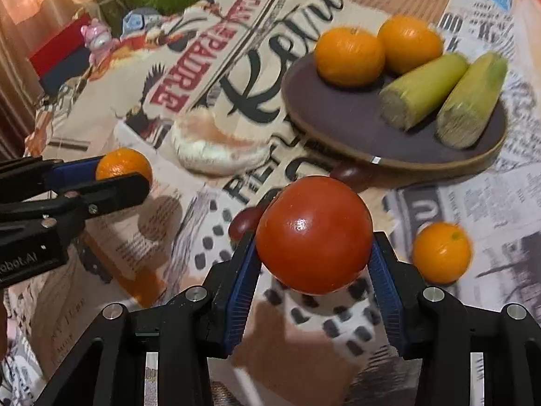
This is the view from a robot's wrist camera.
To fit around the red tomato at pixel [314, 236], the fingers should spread 0.04 metres.
